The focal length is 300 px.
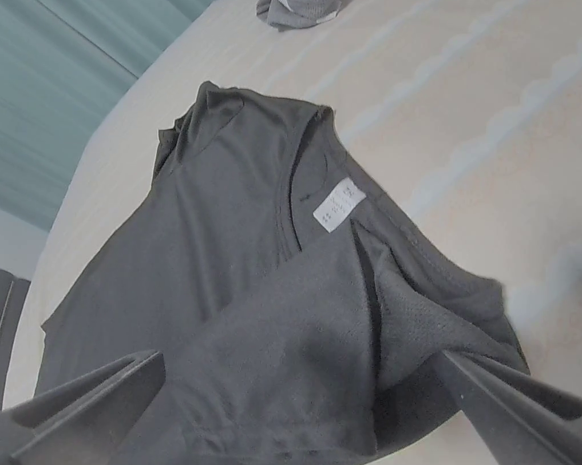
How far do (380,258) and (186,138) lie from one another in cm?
31.4

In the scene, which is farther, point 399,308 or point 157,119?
point 157,119

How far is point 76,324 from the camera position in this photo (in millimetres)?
369

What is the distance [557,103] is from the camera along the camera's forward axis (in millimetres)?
118

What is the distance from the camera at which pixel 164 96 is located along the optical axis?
0.59 metres

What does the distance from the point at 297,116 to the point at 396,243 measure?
0.444 ft

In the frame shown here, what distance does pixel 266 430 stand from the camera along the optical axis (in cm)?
13.5

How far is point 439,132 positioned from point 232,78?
32.5 centimetres

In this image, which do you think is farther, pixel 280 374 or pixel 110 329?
pixel 110 329

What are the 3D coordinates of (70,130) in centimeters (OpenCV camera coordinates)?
(-134.3, -59.7, 147.6)

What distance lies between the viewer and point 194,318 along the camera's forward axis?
21.3 centimetres

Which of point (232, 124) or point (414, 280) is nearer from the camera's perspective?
point (414, 280)

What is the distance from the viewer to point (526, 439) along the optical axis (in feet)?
0.16

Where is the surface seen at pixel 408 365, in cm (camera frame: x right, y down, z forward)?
(4.6, 5.4, 10.9)

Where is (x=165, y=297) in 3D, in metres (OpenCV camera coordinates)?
(-0.110, 0.058, 0.249)

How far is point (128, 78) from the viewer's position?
134.8 centimetres

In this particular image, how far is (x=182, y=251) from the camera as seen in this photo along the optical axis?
261 millimetres

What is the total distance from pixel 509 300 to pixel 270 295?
12.2cm

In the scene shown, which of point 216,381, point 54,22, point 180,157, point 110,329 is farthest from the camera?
point 54,22

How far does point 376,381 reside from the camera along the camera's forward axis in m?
0.12

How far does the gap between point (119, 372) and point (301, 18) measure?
0.39 metres

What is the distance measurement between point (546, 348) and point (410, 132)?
0.14 meters

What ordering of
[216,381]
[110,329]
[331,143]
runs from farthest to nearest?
1. [110,329]
2. [331,143]
3. [216,381]
